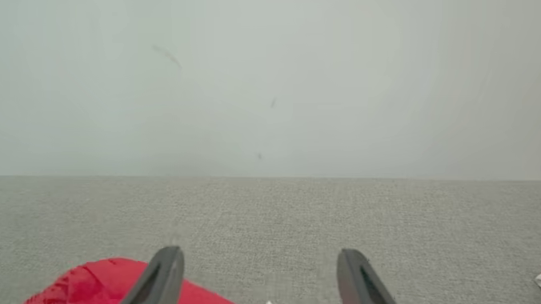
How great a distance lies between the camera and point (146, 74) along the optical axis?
0.655 meters

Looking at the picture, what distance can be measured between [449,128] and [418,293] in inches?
17.72

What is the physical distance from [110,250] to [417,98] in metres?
0.498

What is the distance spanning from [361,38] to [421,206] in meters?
0.327

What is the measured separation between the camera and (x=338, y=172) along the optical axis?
0.683 m

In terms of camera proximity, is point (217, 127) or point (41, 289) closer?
point (41, 289)

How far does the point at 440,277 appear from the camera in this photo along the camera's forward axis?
247 mm

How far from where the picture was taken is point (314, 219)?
12.66 inches

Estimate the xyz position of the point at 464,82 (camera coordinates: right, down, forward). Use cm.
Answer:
(28.0, -9.8, 59.8)

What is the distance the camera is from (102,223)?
330 mm

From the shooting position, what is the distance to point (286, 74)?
0.627 meters

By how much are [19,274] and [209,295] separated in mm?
159

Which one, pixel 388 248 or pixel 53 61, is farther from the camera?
pixel 53 61

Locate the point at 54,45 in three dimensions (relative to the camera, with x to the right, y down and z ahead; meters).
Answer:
(-0.347, -0.168, 0.657)

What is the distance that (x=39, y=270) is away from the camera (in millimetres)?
272

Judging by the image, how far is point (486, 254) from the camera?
0.883ft

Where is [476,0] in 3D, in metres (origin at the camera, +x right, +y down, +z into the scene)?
(0.268, -0.195, 0.556)

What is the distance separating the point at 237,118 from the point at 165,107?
12.2 cm

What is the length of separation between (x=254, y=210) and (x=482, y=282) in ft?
0.614

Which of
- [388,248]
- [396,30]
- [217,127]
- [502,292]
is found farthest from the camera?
[217,127]

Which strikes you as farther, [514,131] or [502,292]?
[514,131]

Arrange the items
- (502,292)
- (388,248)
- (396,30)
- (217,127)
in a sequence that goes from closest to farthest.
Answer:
(502,292)
(388,248)
(396,30)
(217,127)

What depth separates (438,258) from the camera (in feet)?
0.869
